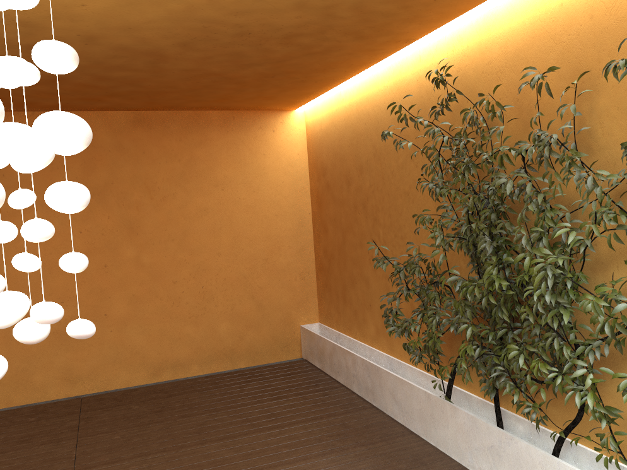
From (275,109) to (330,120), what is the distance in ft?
2.76

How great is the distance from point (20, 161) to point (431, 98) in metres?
3.40

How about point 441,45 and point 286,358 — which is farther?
point 286,358

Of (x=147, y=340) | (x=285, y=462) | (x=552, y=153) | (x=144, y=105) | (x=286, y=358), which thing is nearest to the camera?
(x=552, y=153)

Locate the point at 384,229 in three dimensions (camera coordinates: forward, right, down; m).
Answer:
(5.11, 0.65, -0.05)

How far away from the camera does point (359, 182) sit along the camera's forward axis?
551 cm

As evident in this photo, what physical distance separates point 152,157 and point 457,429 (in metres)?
4.22

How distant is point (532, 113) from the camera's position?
129 inches

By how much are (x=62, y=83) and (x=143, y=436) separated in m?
3.03

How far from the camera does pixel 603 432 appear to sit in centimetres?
299

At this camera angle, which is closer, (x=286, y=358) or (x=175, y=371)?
(x=175, y=371)

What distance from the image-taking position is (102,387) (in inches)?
237

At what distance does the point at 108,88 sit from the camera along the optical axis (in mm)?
4962

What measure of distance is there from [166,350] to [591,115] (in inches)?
195

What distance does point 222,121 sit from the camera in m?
6.42

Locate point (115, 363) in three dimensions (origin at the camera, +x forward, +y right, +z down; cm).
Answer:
(606, -215, 140)

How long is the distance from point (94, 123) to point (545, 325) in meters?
4.89

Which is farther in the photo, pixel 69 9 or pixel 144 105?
pixel 144 105

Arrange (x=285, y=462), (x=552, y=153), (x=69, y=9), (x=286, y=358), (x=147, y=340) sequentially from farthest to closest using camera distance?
(x=286, y=358) > (x=147, y=340) > (x=285, y=462) > (x=69, y=9) > (x=552, y=153)

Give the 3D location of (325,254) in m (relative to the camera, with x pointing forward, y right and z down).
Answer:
(6.51, 0.14, 0.23)

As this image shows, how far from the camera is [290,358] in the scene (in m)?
6.78

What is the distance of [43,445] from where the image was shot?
4.63m

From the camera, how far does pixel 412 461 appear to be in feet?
12.8
